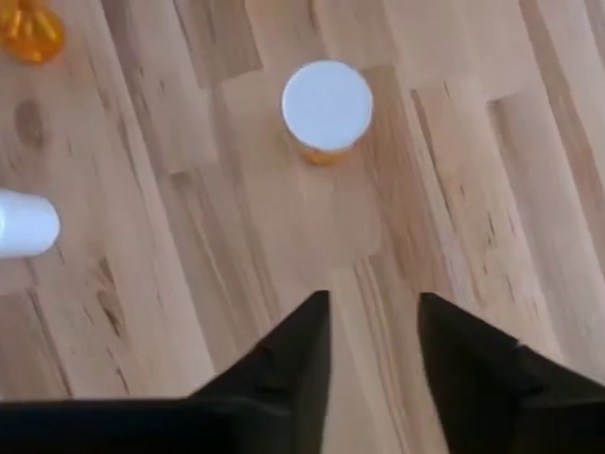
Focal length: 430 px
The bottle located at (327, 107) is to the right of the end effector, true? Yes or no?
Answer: no
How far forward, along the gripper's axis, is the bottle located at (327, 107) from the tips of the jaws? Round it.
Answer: 0.12 m
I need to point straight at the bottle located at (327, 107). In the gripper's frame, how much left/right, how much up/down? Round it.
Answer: left: 0.02 m and up: 0.04 m
